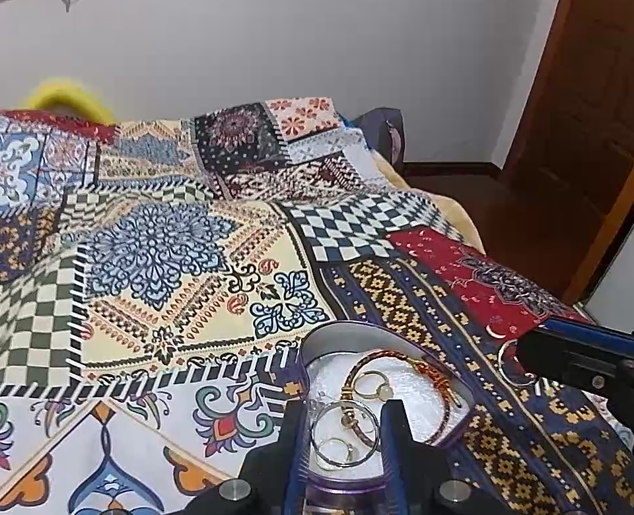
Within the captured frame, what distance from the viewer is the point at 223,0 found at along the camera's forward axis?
44.13 inches

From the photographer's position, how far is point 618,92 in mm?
1327

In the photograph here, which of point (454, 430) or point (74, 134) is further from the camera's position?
point (74, 134)

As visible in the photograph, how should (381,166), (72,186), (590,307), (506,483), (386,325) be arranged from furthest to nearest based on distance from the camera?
1. (590,307)
2. (381,166)
3. (72,186)
4. (386,325)
5. (506,483)

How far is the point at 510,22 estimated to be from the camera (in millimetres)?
1588

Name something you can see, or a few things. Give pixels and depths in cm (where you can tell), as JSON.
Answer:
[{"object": "patchwork bedspread", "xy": [162, 256], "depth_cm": 29.6}, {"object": "open silver jewelry box", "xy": [347, 342], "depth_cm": 23.1}, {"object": "gold ring", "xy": [380, 391]}, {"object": "silver ring", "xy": [512, 365]}, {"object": "wooden door", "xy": [611, 51], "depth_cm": 130.7}]

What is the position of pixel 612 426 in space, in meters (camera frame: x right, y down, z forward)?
(0.198, 0.107, 0.201)

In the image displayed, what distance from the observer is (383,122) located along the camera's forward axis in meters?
1.437

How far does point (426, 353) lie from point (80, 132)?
0.648 meters

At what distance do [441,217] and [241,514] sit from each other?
1.627ft

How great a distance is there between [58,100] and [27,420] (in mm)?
1246

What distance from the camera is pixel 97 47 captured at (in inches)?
40.49

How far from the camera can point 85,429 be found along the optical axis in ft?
0.595

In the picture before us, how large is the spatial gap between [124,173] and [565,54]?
200.8cm

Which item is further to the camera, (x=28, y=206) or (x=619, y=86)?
(x=619, y=86)

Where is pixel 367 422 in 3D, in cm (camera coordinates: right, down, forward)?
(2.6, 8.5, 19.7)

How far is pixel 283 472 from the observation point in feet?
0.267

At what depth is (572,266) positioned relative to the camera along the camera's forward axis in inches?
62.38
